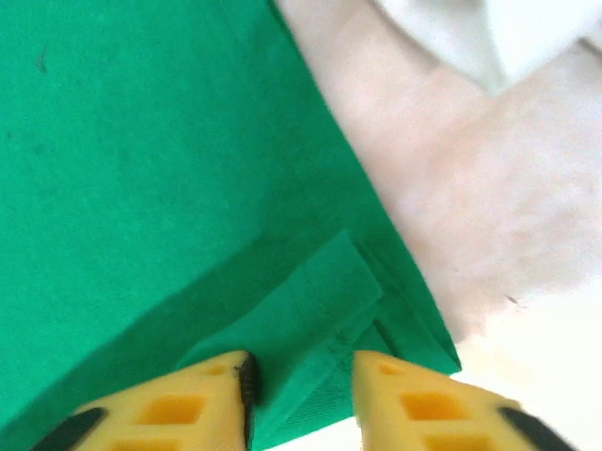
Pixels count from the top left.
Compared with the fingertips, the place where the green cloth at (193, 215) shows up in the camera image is higher.
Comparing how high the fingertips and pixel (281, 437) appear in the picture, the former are higher.
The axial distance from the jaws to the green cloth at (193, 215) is 4.9 cm.
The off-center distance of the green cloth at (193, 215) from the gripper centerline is 3.8 cm left.
